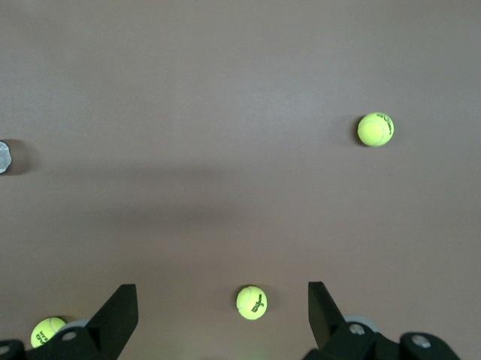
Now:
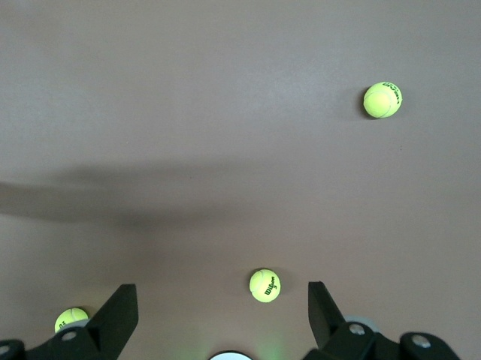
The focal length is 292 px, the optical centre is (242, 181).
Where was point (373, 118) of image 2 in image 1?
[366, 145]
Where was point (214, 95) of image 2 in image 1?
[214, 112]
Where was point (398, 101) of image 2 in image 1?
[390, 132]
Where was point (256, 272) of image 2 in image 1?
[244, 289]
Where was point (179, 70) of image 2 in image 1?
[182, 85]
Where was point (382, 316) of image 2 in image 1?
hidden
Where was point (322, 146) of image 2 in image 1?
[315, 169]
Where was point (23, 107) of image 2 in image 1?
[19, 109]
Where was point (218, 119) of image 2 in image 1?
[216, 136]
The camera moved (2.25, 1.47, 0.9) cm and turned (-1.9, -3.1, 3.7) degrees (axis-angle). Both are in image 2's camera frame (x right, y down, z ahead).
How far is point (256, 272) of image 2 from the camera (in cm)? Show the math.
Match in image 1: (244, 289)
Lens distortion: small
Corrected for the turn = (244, 289) rotated by (1.9, 3.1, -3.7) degrees = (266, 278)
Parallax in x = 266 - 256 = 10 px
Pixels from centre = 266 - 242 = 24 px
Depth = (focal length × move right - pixels from centre × move ahead) / parallax = (292 × 2.25 - 24 × 0.9) / 10 = (657 - 21.6) / 10 = 635.4 / 10 = 63.5 cm
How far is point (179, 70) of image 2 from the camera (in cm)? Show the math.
Match in image 1: (182, 85)
Lens distortion: small
Corrected for the turn = (182, 85) rotated by (1.9, 3.1, -3.7) degrees = (191, 79)
Parallax in x = 191 - 179 = 12 px
Pixels from centre = 191 - 242 = -51 px
Depth = (focal length × move right - pixels from centre × move ahead) / parallax = (292 × 2.25 - (-51) × 0.9) / 12 = (657 - (-45.9)) / 12 = 702.9 / 12 = 58.6 cm
